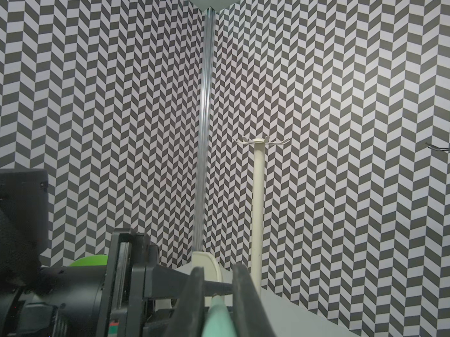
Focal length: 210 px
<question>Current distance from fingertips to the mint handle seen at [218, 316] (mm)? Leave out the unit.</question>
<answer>22</answer>
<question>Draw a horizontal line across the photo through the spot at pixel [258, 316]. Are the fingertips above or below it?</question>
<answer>above</answer>
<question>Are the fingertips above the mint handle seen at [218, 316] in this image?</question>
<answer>yes</answer>
